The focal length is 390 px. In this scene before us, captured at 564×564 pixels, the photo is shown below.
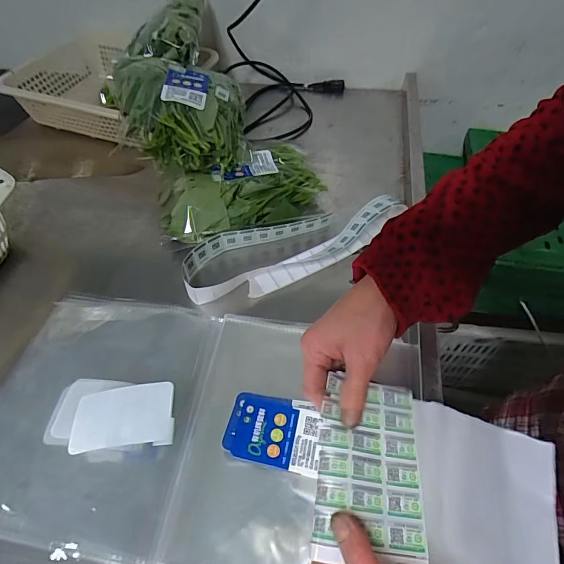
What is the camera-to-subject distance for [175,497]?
36.6 centimetres

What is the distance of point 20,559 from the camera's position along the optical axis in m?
0.336

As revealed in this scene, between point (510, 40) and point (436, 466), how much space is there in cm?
77.9

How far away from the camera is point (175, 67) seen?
1.870 ft

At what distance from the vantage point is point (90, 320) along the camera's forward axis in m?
0.481

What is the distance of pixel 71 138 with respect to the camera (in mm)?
723

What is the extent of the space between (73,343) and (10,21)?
1481 millimetres

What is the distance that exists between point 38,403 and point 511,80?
0.962m

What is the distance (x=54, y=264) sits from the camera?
1.953 ft

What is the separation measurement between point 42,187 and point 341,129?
0.532 m

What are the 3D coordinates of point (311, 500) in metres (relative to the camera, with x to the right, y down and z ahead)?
(0.028, 0.202, 0.358)

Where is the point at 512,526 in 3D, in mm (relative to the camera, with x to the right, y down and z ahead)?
(182, 193, 304)

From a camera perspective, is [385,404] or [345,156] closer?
[385,404]

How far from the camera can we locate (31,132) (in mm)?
748

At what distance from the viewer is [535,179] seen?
0.292m

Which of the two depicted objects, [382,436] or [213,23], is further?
[213,23]

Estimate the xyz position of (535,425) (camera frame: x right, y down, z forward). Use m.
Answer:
(0.315, 0.179, 0.480)

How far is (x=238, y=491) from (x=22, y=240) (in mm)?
493

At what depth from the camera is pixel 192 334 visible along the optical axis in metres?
0.457

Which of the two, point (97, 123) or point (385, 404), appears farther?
point (97, 123)

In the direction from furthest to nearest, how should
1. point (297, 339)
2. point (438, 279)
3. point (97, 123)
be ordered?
point (97, 123)
point (297, 339)
point (438, 279)

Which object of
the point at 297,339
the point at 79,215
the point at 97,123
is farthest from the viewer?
the point at 97,123

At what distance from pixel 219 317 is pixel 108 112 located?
403mm
